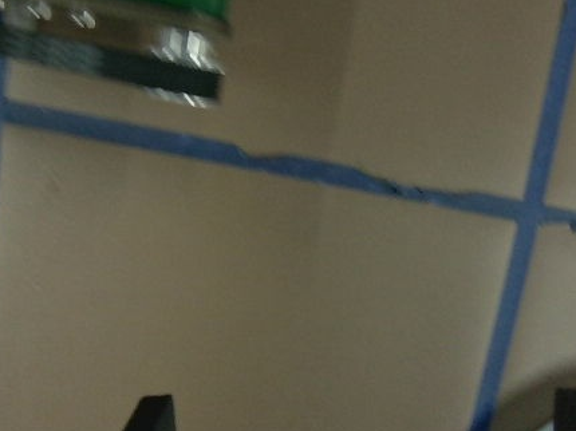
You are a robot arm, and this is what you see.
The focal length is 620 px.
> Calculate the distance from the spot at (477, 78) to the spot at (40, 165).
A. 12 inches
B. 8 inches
B
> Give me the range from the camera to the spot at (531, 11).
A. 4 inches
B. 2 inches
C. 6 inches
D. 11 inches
D
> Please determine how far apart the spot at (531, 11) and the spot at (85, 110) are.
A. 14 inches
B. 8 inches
B
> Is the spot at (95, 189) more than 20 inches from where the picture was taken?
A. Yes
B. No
B
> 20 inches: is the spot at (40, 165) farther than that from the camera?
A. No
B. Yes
A
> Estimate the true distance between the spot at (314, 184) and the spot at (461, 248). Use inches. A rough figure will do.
3 inches
